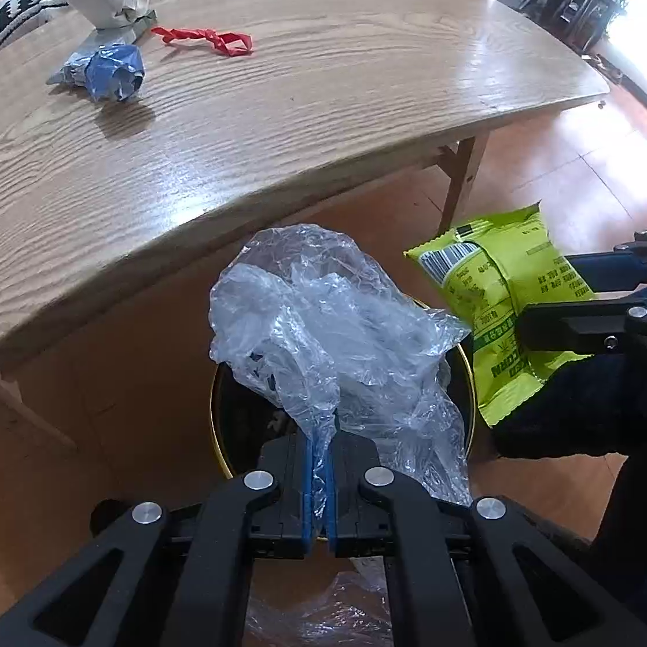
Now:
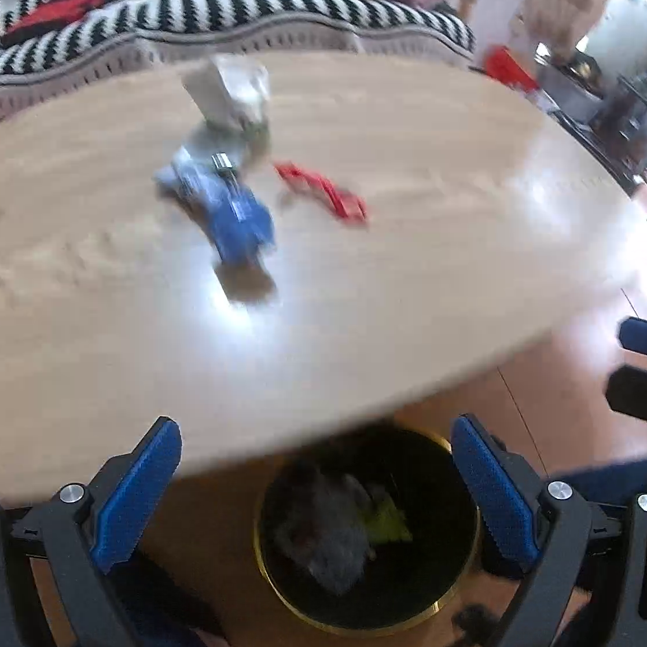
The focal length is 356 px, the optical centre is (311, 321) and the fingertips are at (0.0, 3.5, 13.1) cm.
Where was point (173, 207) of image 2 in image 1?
[63, 94]
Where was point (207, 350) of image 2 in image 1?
[83, 180]
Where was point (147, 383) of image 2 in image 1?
[27, 225]
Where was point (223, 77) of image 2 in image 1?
out of view
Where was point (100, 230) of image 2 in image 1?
[0, 137]
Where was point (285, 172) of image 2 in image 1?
[167, 35]
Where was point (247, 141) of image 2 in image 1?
[133, 28]
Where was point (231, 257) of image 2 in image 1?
[98, 92]
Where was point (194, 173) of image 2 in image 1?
[79, 59]
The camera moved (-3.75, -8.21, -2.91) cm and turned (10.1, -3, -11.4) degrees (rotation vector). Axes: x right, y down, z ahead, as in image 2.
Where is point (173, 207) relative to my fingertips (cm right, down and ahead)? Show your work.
Match in image 1: (63, 94)
Lens distortion: too large to triangulate
Depth ≈ 24.5 cm
Right of the camera ≈ -10.5 cm
Down from the camera ≈ -8.6 cm
From the fingertips = (right, down, depth) - fingertips = (-10.5, -8.6, 24.5) - (0.0, 3.5, 13.1) = (-10.5, -12.1, 11.4) cm
Between the fingers? no
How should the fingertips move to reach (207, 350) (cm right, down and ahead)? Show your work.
Match in image 1: (83, 180)
Lens distortion: too large to triangulate
Depth ≈ 19.2 cm
Right of the camera ≈ -5.8 cm
Down from the camera ≈ 1.6 cm
From the fingertips = (right, down, depth) - fingertips = (-5.8, 1.6, 19.2) - (0.0, 3.5, 13.1) = (-5.8, -1.9, 6.1) cm
Between the fingers? no
